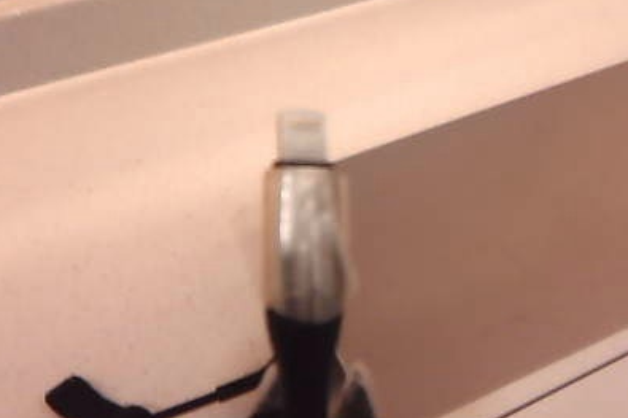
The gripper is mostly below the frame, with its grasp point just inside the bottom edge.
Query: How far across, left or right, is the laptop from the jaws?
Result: 9.7 cm to the right
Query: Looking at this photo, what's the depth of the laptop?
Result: Approx. 27.7 cm
